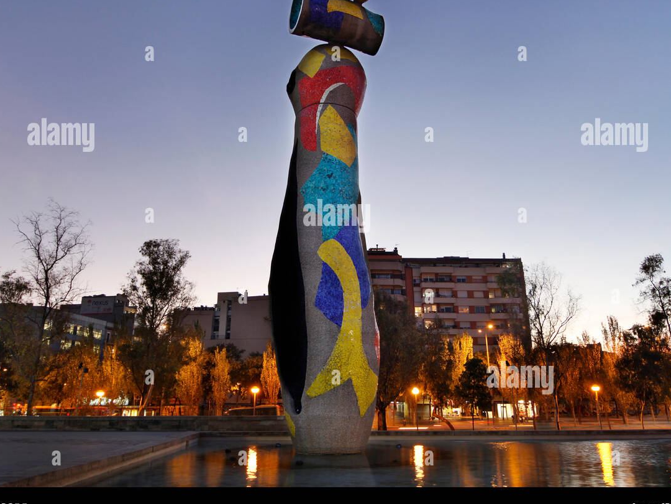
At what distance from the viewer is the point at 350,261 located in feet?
45.4

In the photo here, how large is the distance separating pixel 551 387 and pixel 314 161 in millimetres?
29439

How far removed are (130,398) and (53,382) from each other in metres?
14.8

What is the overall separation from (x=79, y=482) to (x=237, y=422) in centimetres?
1517

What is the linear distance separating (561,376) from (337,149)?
28.9m

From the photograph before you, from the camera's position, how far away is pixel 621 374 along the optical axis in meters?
44.4

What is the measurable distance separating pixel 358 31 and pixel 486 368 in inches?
1253

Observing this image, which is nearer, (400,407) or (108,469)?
(108,469)

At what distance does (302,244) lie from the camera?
46.1 ft

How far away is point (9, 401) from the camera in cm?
4572

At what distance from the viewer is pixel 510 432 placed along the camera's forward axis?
25.5 metres

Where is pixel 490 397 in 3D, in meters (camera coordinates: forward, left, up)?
(38.74, -11.47, -10.72)

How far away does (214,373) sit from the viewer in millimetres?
48023

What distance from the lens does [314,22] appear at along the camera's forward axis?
15.3 m

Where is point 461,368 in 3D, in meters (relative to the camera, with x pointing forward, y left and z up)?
(48.15, -11.64, -10.71)

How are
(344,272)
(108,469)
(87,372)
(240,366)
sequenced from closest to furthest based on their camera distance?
(108,469), (344,272), (87,372), (240,366)

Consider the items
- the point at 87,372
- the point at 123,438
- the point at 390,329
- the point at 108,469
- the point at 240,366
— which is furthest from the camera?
the point at 240,366

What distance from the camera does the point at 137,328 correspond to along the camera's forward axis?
3542 centimetres

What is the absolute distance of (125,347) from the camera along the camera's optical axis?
1389 inches

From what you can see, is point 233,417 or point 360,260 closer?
point 360,260

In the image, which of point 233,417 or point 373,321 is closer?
point 373,321

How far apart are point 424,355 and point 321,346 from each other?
83.9 ft

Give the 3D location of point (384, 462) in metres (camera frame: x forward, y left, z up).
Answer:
(12.19, -1.15, -4.87)
